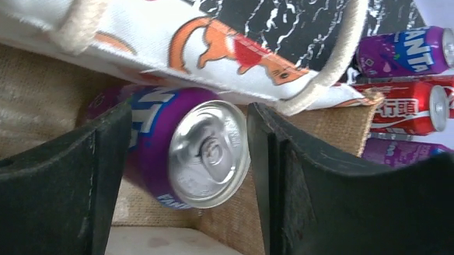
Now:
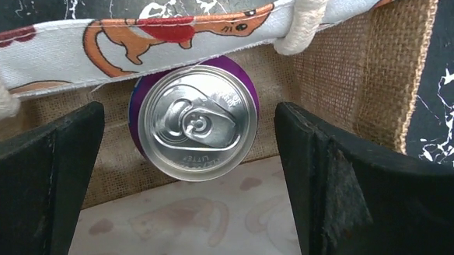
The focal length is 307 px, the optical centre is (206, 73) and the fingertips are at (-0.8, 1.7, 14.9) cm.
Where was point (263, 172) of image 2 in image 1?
[170, 237]
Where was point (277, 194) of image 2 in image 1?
out of view
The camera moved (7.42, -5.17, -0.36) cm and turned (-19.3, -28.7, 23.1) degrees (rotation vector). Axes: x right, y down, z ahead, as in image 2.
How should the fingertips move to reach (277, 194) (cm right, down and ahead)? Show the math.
Same point in image 1: out of view, so can't triangulate
Depth: about 19.6 cm
Right of the camera = (x - centre x) * depth / focal length = (277 - 206) * 19.6 / 307 = 4.5 cm
Down from the camera = (y - centre y) * depth / focal length = (194 - 73) * 19.6 / 307 = 7.7 cm
From the fingertips = (right, down, depth) - fingertips = (4.5, 7.7, 19.6) - (-0.8, 1.7, 14.9) = (5.3, 6.0, 4.7) cm
Is that point where the fingertips would close? no
